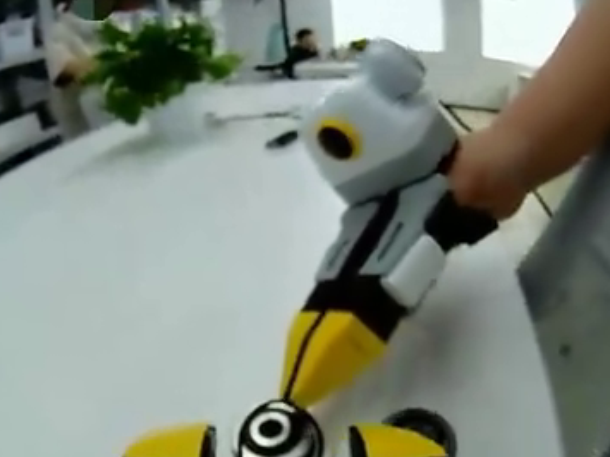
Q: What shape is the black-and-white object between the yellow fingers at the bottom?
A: round, with concentric rings
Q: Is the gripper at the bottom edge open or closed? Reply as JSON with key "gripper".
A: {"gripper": "open"}
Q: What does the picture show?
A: A hand holds a white, black and yellow device with its tip pointing down over a white table, with yellow gripper fingers at the bottom edge and a green plant in the background.
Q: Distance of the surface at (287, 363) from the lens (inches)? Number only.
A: 6.9
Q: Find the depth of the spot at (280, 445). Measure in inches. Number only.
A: 6.1
